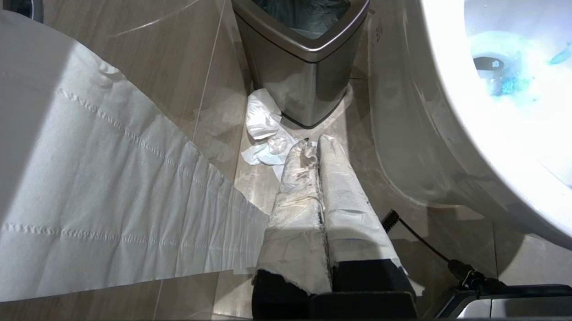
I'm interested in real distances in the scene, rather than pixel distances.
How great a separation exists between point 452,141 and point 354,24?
278 mm

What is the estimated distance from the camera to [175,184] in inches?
8.33

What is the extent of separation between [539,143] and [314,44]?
38.9cm

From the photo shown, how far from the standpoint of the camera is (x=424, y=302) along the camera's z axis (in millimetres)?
646

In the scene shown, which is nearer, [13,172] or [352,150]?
[13,172]

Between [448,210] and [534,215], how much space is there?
1.432 feet

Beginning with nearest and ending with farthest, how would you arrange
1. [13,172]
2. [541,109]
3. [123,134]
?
1. [13,172]
2. [123,134]
3. [541,109]

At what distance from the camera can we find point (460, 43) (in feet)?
1.099

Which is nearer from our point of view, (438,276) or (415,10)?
(415,10)

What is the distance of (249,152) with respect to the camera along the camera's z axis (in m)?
0.766

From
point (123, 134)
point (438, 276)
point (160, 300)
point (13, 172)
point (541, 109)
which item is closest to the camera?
point (13, 172)

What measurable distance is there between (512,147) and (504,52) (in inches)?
11.60

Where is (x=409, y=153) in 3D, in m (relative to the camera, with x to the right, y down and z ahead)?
(0.256, -0.015, 0.619)

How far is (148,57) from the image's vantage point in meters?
0.327

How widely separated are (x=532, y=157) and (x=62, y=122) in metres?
0.392

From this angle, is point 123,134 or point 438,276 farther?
point 438,276

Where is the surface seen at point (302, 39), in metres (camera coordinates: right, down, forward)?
(0.028, -0.202, 0.501)

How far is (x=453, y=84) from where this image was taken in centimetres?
33.2

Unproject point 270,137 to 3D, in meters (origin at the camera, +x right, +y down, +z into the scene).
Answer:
(-0.036, -0.058, 0.752)

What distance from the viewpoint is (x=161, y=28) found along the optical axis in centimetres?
34.7

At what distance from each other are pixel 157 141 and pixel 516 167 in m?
0.341

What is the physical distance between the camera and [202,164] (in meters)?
0.256

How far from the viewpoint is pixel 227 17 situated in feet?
1.877
